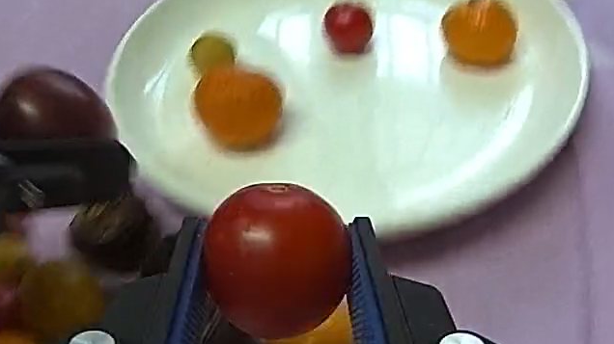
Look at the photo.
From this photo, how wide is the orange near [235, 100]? Roughly 4.2 centimeters.
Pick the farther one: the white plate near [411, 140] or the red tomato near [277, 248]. I'd go with the white plate.
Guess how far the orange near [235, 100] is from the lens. Depth: 27.5 centimeters.
